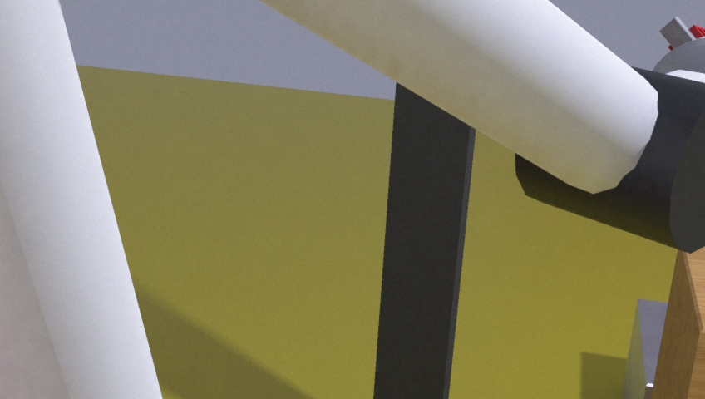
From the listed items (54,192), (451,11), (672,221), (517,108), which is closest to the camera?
(54,192)

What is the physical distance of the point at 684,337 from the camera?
4.577ft

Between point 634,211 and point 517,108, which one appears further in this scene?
point 634,211

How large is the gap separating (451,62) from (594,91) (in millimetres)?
75

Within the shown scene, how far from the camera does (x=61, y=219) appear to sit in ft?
0.89

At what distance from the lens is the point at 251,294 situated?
2.75 m

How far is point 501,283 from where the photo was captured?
2.91 metres

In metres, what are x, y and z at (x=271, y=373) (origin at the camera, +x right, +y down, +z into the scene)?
(-0.190, 0.408, 2.366)

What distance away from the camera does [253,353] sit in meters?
2.45

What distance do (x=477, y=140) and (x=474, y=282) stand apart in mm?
1453

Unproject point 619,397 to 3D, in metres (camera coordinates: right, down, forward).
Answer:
(0.622, 0.461, 2.351)

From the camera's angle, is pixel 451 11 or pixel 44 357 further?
pixel 451 11

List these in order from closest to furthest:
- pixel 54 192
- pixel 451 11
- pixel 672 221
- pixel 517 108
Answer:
1. pixel 54 192
2. pixel 451 11
3. pixel 517 108
4. pixel 672 221

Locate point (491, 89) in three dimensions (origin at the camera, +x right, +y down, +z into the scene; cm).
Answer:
(5.0, -3.9, 36.2)

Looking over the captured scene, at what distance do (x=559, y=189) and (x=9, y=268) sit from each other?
0.27 metres

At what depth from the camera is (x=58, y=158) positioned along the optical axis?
268mm

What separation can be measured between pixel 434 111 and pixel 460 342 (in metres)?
1.06

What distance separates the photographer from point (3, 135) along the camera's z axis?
0.26 m

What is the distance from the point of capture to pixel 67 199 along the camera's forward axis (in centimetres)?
27.3

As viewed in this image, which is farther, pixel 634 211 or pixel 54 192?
pixel 634 211

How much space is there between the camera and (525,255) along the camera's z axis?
3.12 meters

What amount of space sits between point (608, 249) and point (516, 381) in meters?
0.95

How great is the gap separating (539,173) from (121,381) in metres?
0.23
